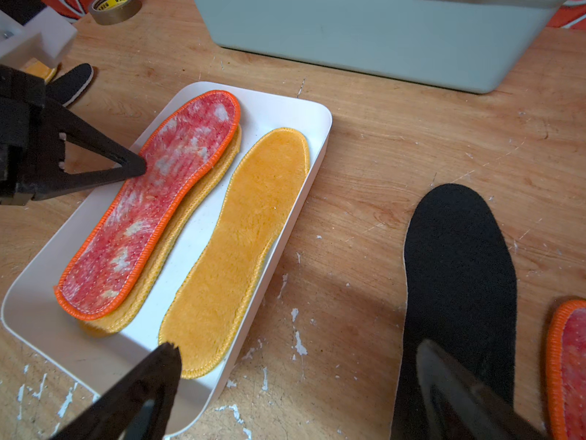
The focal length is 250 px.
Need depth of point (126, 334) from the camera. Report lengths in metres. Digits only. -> 0.208
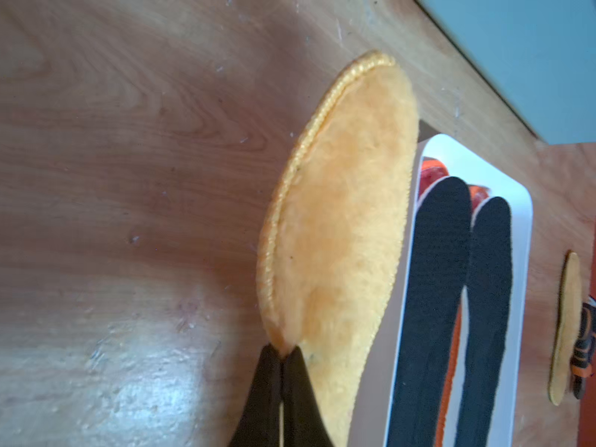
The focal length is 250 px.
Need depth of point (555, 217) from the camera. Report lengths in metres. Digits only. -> 0.424
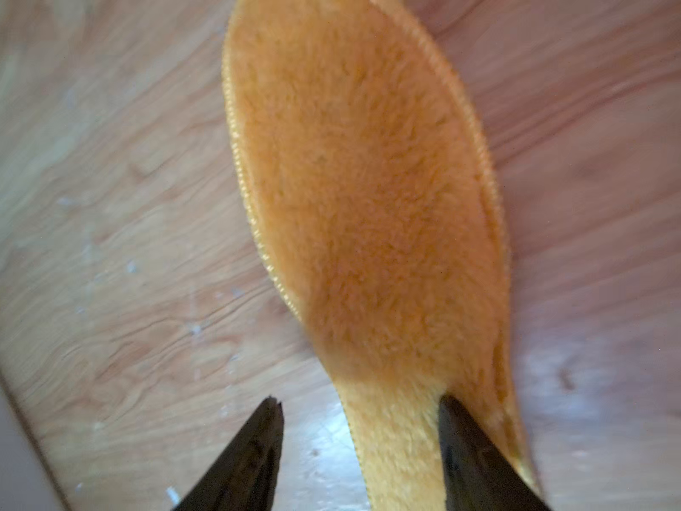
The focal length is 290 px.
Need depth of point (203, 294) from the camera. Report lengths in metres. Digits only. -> 0.130
